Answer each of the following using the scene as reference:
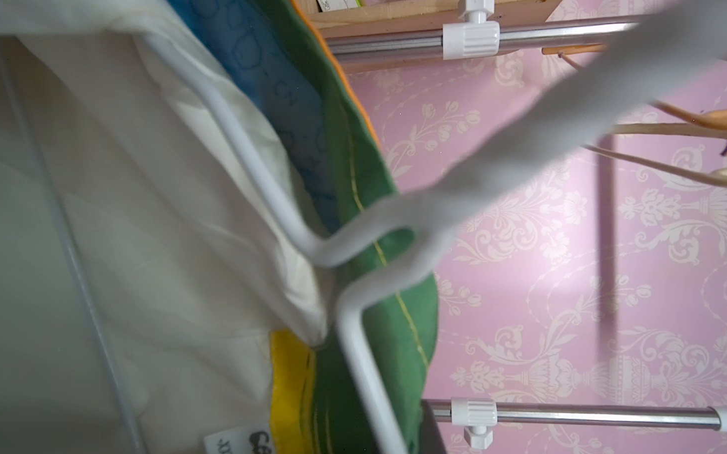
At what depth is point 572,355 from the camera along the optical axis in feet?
1.779

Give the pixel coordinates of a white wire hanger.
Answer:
(255, 164)

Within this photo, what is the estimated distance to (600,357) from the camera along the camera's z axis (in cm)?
53.1

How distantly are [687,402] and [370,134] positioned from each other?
749 millimetres

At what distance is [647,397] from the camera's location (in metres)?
0.519

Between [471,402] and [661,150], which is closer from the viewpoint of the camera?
[471,402]

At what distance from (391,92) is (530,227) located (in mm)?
320

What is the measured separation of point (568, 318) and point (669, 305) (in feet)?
0.527

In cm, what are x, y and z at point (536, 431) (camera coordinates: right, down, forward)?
(31.2, 34.3, 56.9)

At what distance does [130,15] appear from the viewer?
83mm

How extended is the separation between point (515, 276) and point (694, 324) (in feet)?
0.978

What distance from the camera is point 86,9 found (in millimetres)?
84

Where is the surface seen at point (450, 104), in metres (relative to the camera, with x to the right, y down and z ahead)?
(0.149, -0.193, 0.554)

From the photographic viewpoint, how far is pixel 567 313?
1.766ft

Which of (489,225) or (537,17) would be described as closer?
(537,17)

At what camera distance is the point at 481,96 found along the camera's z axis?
1.776 feet

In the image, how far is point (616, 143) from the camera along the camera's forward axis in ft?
1.637
